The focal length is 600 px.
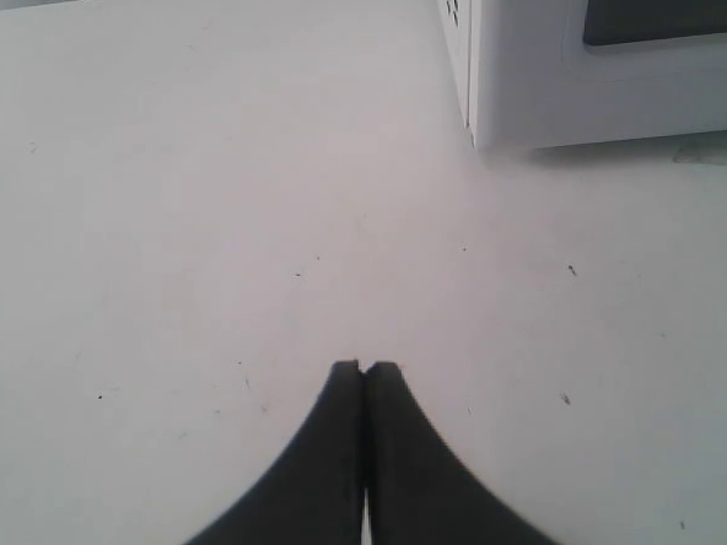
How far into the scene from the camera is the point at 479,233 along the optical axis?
34.2cm

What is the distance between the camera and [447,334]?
294 millimetres

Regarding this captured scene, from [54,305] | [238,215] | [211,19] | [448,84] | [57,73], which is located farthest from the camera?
[211,19]

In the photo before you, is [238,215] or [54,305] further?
[238,215]

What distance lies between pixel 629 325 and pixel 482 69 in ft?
0.50

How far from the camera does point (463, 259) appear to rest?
1.078ft

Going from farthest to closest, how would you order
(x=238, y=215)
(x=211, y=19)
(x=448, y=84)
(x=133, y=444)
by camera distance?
(x=211, y=19) > (x=448, y=84) > (x=238, y=215) > (x=133, y=444)

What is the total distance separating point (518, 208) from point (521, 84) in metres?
0.07

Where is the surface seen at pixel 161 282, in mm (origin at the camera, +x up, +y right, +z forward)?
(-6, -113, 338)

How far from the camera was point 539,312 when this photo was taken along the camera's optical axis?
298 millimetres

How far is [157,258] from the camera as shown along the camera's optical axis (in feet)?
1.16

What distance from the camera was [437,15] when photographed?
1.812ft

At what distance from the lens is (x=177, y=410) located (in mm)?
277

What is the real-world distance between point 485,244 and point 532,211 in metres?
0.04

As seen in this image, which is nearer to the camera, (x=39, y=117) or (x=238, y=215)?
(x=238, y=215)

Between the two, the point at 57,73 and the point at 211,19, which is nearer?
the point at 57,73

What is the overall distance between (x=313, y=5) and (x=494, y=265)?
0.41 metres

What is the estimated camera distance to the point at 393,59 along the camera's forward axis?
0.51m

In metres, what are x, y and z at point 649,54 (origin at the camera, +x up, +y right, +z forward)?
(0.111, 0.146, 0.309)

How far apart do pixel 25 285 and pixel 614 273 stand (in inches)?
12.71

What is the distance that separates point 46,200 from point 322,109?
204 millimetres

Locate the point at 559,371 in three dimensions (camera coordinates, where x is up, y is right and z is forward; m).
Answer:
(-0.044, 0.087, 0.274)

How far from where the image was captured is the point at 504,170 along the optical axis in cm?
38.0
